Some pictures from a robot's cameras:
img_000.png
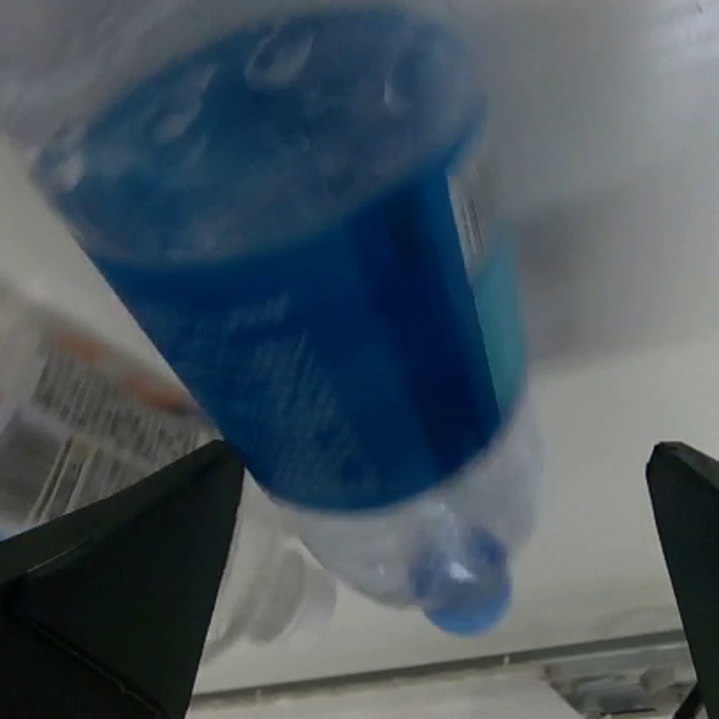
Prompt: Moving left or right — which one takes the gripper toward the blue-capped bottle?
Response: left

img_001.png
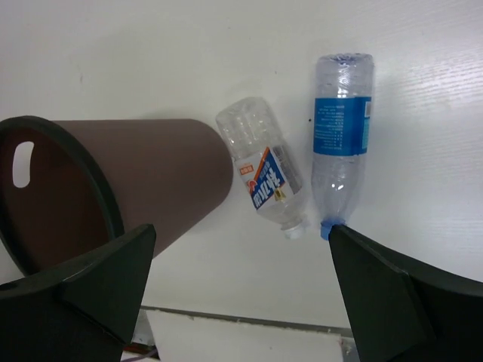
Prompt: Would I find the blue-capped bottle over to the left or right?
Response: right

